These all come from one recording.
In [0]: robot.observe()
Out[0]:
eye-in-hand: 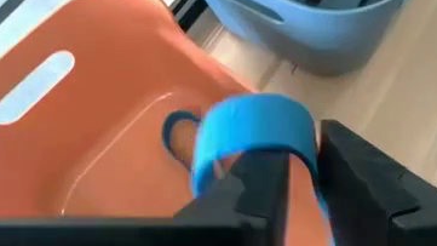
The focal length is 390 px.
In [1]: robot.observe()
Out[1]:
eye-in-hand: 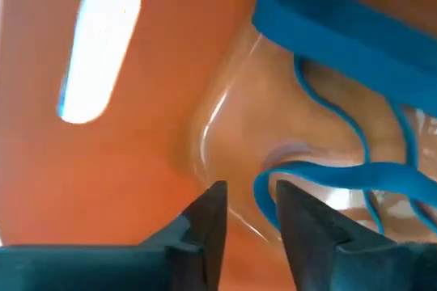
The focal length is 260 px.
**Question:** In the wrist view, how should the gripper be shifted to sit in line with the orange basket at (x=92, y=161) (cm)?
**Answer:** 7.9cm left and 0.5cm up.

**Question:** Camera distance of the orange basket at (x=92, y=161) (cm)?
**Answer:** About 12.9cm.

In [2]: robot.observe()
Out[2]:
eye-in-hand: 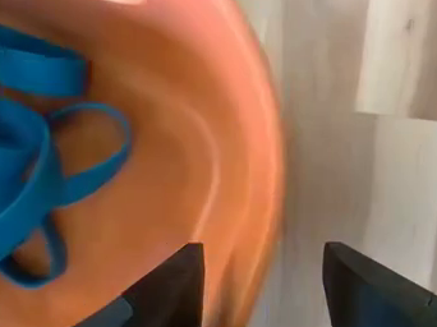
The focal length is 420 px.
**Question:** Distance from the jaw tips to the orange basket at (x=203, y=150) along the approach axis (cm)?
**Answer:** About 8.0cm.

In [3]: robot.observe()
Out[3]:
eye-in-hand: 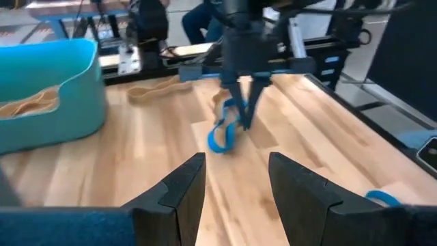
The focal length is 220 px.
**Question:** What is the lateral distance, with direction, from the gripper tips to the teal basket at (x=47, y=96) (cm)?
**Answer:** 32.5cm left.

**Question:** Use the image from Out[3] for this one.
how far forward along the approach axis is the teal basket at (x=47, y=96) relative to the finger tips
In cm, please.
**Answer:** About 29.4cm.

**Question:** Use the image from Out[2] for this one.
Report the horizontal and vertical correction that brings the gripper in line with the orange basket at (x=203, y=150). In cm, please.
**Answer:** 2.2cm left and 1.0cm up.

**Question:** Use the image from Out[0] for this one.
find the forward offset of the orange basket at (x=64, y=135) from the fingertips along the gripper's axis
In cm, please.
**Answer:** About 15.7cm.

